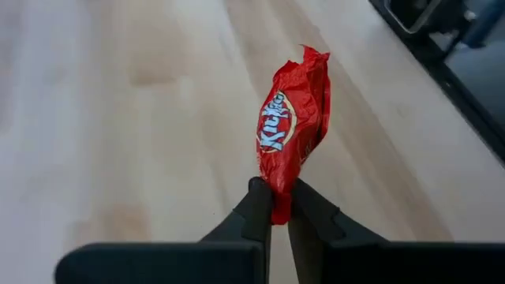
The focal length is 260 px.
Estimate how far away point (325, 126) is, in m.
0.111
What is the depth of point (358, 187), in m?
0.159
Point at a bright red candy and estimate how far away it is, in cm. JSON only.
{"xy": [291, 125], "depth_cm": 9.8}
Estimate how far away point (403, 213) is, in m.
0.152
